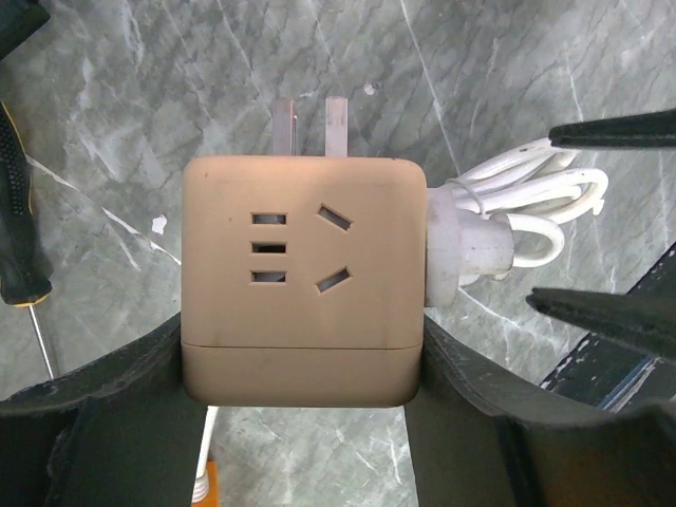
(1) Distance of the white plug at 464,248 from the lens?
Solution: 113 mm.
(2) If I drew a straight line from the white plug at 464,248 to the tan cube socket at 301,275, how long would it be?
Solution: 42 mm.
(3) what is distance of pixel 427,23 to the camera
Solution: 204 mm.
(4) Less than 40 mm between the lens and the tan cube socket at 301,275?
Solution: No.
